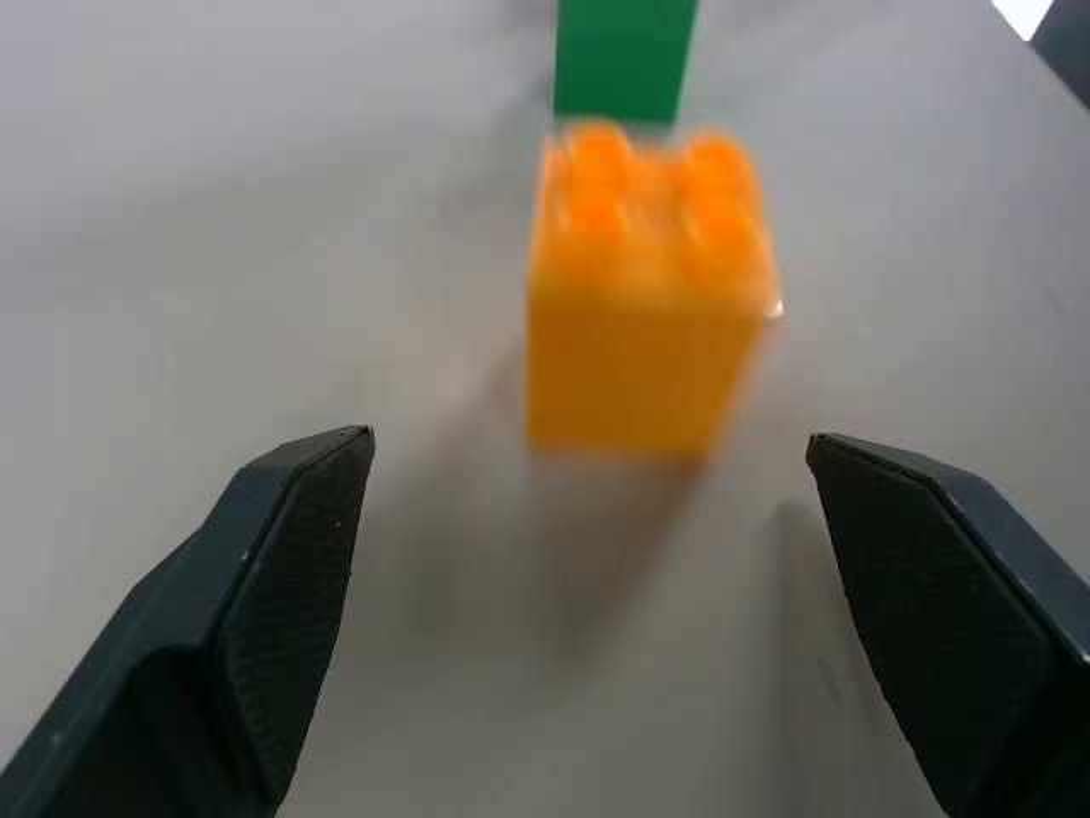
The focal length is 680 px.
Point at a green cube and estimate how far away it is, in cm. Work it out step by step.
Position in the image: (624, 58)
Opposite edges: (556, 59), (685, 64)
Size in pixels = sqrt((685 - 556)^2 + (64 - 59)^2) = 129 px
Actual size ≈ 3.0 cm
Distance = focal length * actual size / size in pixels = 680 * 3.0 / 129 = 15.8 cm
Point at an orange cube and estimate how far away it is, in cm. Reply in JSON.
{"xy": [649, 292], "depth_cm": 8.5}
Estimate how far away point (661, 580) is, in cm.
9.9
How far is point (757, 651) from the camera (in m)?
0.092
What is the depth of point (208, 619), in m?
0.056
